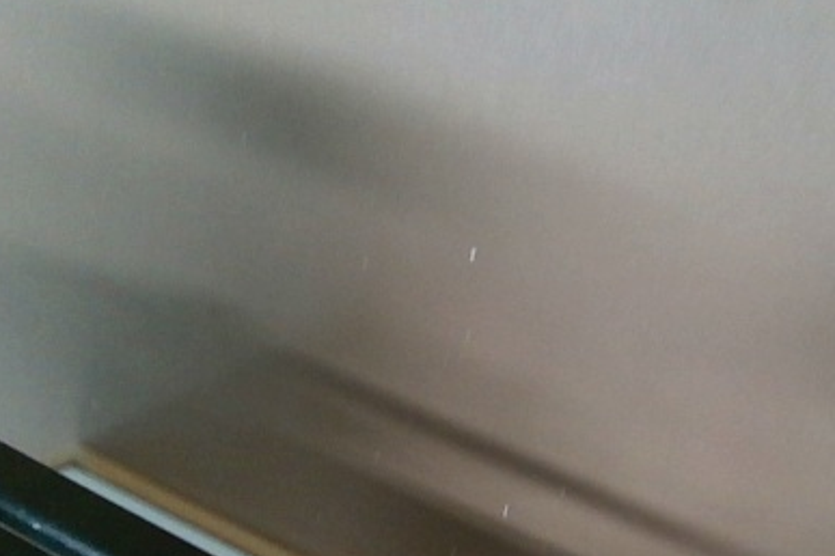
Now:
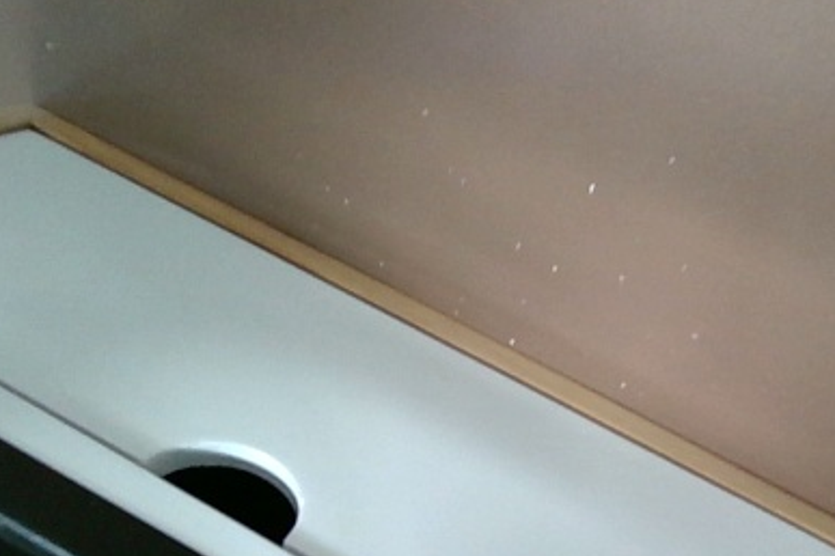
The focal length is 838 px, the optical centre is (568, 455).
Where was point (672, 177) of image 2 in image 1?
[566, 506]
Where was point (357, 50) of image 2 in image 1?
[326, 414]
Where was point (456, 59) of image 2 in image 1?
[399, 421]
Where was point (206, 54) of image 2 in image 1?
[213, 414]
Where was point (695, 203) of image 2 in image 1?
[586, 524]
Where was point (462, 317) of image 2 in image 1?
out of view
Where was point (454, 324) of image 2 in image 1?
out of view
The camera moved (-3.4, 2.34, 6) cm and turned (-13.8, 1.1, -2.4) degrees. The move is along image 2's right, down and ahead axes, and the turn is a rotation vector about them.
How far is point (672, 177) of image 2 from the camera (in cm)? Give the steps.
Match in image 1: (566, 506)
Lens distortion: small
With the camera's turn undone = (566, 506) rotated by (13.8, -1.1, 2.4) degrees = (552, 302)
Parallax in y = 302 - 177 = 125 px
Pixels from centre = 302 - 455 = -153 px
Depth = (focal length × move down - pixels from centre × move ahead) / parallax = (838 × 2.34 - (-153) × 6) / 125 = (1960.92 - (-918)) / 125 = 2878.92 / 125 = 23.0 cm
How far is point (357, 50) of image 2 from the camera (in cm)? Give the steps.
Match in image 1: (326, 414)
Lens distortion: small
With the camera's turn undone = (326, 414) rotated by (13.8, -1.1, 2.4) degrees = (304, 193)
Parallax in y = 193 - 50 = 143 px
Pixels from centre = 193 - 455 = -262 px
Depth = (focal length × move down - pixels from centre × move ahead) / parallax = (838 × 2.34 - (-262) × 6) / 143 = (1960.92 - (-1572)) / 143 = 3532.92 / 143 = 24.7 cm
